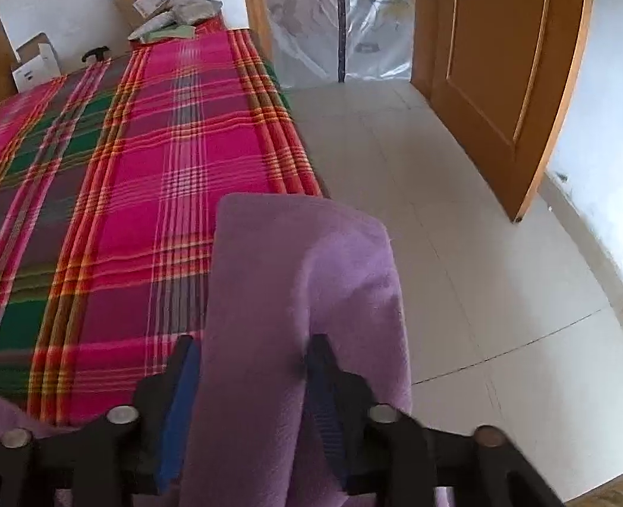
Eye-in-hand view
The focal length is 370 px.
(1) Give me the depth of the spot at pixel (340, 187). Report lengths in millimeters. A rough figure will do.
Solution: 1269 mm.
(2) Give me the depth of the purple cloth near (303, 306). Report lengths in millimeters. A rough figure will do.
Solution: 150 mm.
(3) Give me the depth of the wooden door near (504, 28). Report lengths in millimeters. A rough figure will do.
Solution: 943 mm.
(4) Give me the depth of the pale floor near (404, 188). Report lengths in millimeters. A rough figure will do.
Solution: 1276 mm.
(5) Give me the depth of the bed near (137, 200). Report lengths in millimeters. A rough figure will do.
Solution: 230 mm.
